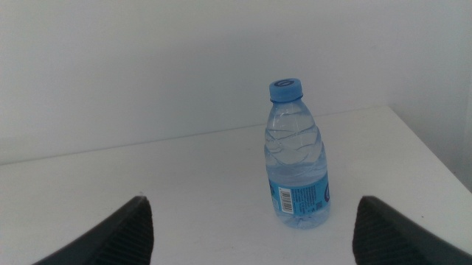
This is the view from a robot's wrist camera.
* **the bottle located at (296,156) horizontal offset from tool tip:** 5.3cm to the right
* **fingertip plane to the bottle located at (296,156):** 20.4cm
